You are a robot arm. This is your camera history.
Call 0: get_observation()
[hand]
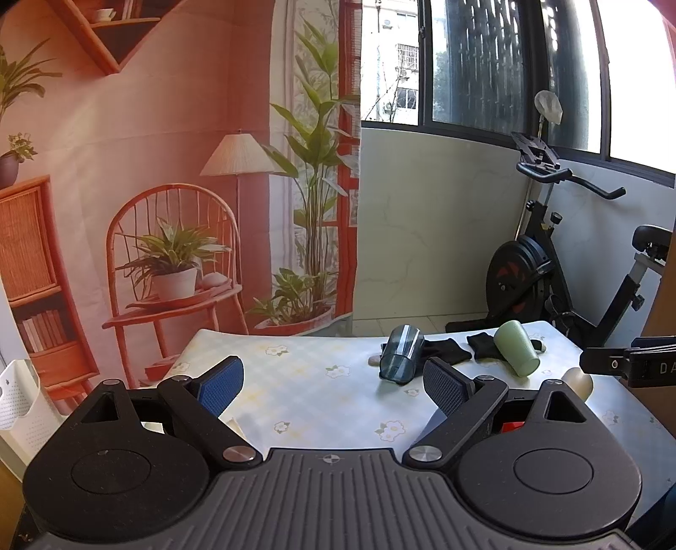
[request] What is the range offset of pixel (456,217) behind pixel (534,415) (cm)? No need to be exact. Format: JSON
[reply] {"value_cm": 142}
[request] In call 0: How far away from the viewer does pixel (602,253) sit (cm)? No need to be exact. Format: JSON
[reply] {"value_cm": 98}
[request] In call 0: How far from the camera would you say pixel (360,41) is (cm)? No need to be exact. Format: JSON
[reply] {"value_cm": 90}
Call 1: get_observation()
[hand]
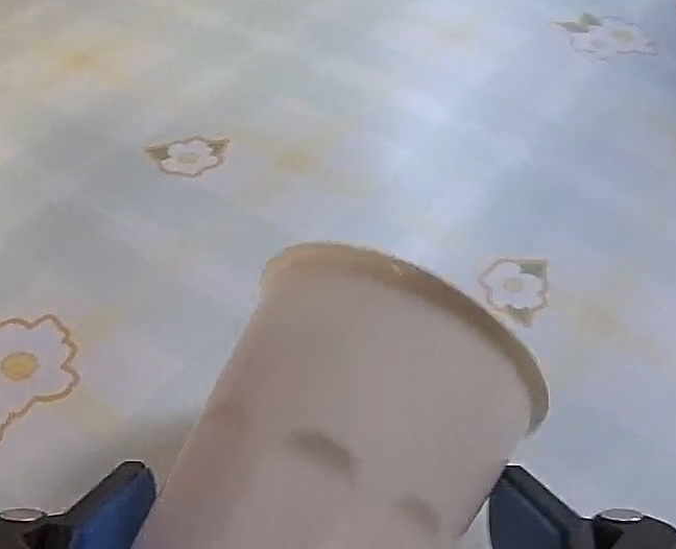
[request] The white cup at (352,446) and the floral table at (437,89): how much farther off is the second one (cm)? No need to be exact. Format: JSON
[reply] {"value_cm": 16}
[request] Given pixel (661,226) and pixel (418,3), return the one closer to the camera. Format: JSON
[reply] {"value": "pixel (661,226)"}
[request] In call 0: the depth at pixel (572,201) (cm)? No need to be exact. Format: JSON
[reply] {"value_cm": 115}
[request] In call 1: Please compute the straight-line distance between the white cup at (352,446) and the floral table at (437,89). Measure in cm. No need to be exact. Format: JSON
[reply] {"value_cm": 19}
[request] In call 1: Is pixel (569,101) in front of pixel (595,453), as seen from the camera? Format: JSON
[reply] {"value": false}
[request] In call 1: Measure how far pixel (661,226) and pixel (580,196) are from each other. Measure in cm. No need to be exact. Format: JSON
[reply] {"value_cm": 3}
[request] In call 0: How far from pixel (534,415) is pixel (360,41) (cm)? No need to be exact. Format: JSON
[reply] {"value_cm": 125}
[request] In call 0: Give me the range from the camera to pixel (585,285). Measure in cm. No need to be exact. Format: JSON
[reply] {"value_cm": 109}
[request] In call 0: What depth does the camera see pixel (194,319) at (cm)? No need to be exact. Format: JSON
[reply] {"value_cm": 90}
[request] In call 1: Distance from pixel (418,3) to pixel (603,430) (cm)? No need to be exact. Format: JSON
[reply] {"value_cm": 21}
